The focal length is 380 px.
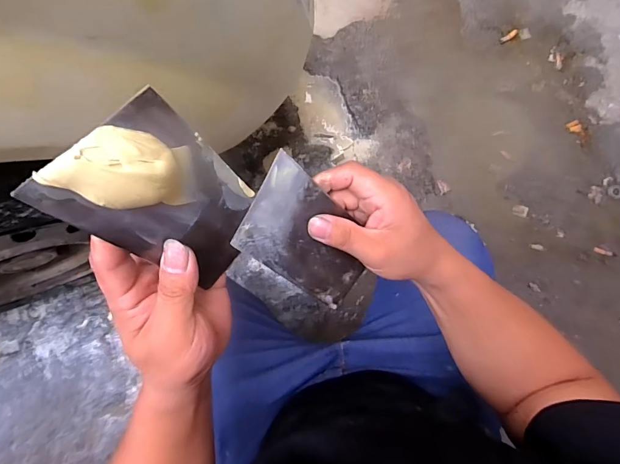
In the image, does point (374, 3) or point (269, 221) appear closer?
point (269, 221)

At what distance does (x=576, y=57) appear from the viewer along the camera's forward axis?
951 mm

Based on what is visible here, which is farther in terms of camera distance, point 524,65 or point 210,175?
point 524,65

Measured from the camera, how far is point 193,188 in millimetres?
214

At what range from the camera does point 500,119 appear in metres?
0.916

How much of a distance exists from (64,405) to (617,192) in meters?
1.413

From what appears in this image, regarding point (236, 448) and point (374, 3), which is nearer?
point (236, 448)

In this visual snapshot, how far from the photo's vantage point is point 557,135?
0.929 m

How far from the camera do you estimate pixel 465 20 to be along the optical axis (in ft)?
3.153

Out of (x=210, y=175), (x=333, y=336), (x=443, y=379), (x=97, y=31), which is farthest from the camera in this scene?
(x=333, y=336)

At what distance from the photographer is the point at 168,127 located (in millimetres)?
187

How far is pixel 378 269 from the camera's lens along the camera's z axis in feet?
0.976

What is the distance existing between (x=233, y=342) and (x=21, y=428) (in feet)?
2.444

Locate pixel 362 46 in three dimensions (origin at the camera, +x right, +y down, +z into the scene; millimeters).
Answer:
(132, -473, 959)

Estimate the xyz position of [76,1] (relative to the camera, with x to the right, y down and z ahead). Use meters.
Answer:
(-0.144, -0.142, 0.228)

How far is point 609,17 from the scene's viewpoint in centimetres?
98.4

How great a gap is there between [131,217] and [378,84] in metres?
0.888

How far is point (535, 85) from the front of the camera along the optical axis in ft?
3.126

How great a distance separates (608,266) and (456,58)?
616 millimetres

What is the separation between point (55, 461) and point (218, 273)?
0.950 m

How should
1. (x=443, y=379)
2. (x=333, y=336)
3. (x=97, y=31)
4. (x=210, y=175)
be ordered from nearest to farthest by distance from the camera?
(x=210, y=175), (x=97, y=31), (x=443, y=379), (x=333, y=336)

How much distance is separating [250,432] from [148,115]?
0.462 meters

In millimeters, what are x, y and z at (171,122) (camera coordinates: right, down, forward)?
(-70, -55, 187)
